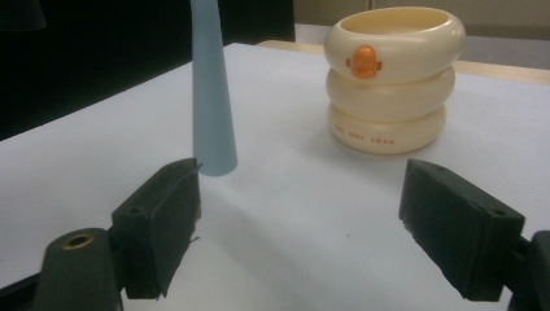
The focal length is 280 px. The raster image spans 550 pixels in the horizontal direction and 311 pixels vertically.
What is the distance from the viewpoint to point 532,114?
0.26m

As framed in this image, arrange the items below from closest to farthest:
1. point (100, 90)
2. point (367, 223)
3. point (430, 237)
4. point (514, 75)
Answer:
point (430, 237) → point (367, 223) → point (514, 75) → point (100, 90)

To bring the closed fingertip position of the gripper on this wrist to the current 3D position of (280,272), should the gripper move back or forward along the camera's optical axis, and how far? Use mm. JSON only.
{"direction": "forward", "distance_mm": 61}

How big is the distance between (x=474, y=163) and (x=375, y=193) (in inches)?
3.38

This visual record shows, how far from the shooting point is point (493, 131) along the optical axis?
0.25m

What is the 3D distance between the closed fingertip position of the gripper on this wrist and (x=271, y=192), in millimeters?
117

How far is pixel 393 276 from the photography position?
0.16 meters

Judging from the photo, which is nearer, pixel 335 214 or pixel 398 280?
pixel 398 280

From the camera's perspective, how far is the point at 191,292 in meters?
0.17

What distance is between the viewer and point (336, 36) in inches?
8.45

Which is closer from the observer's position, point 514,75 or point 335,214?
point 335,214

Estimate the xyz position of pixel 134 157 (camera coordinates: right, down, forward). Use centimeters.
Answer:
(-14.5, 0.1, 29.2)

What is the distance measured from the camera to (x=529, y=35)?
1.23 metres

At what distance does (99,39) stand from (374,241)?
639mm

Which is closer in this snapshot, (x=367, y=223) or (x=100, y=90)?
(x=367, y=223)

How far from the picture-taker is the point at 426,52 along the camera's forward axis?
18.5 cm

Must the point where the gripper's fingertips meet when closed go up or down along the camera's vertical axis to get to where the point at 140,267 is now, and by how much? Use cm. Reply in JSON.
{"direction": "down", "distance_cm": 1.8}

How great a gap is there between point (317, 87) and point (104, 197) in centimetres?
26.9

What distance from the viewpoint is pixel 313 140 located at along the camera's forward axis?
0.905 ft

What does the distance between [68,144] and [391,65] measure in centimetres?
35.6

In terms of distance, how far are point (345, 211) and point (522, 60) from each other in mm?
1663

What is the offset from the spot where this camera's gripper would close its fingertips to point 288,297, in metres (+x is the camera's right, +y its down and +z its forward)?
(-0.001, 0.072, 0.048)

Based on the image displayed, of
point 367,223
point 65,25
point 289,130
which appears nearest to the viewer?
point 367,223

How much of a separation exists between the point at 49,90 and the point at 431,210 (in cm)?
66.4

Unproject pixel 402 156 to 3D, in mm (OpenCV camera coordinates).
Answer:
(110, 0, 240)

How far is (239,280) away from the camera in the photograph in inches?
6.79

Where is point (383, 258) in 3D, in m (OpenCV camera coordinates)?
(0.067, 0.062, 0.171)
